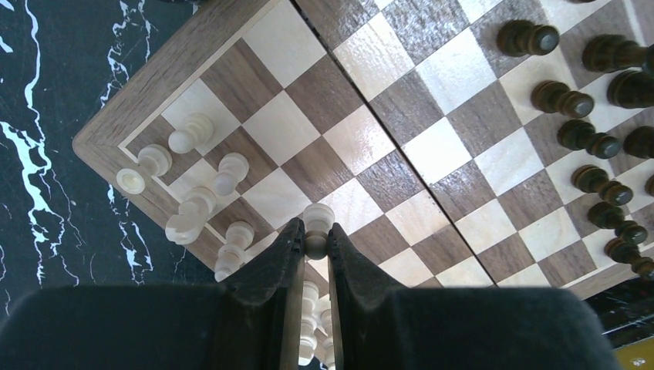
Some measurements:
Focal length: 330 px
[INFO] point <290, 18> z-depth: 152 mm.
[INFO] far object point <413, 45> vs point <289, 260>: Point <413, 45>.
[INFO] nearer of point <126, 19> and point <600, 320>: Point <126, 19>.
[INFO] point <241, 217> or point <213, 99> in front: Point <213, 99>.
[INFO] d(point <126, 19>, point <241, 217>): 124 mm.
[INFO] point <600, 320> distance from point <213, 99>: 285 mm.
